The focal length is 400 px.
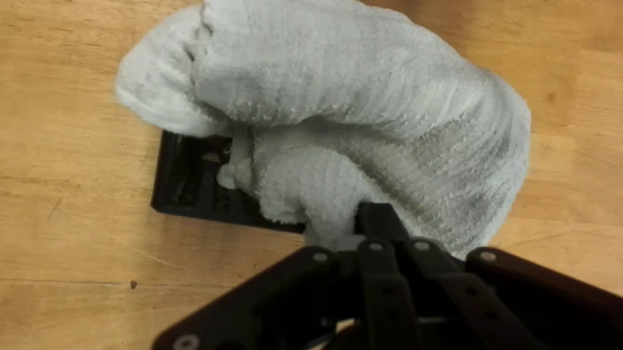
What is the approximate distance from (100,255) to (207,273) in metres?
0.077

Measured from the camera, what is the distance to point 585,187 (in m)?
0.374

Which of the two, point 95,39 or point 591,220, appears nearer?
point 95,39

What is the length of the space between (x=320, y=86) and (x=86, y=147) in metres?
0.197

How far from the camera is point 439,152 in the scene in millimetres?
178

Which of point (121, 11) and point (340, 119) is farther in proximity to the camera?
point (121, 11)

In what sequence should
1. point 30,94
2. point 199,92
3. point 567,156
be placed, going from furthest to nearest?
point 567,156 → point 30,94 → point 199,92

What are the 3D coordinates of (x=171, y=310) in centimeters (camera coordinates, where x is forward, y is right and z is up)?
(30.2, -10.7, -10.3)

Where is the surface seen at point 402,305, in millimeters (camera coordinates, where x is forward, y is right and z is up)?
(87, 20, -28)

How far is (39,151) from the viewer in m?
0.266

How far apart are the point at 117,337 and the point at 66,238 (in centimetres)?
8.4

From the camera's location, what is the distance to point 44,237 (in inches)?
10.78

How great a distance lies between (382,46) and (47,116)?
9.07 inches

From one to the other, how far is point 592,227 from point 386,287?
383mm

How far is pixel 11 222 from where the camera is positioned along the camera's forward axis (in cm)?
26.8

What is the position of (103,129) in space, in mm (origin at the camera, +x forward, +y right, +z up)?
(273, -143, 31)

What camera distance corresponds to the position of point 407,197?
18.4 centimetres

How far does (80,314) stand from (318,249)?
252 mm

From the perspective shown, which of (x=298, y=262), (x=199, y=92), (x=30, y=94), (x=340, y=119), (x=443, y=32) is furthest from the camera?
(x=443, y=32)

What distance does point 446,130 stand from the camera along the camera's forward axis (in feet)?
0.576

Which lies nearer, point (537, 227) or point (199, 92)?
point (199, 92)

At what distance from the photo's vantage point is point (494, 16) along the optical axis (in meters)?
0.328

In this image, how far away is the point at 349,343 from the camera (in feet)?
0.285
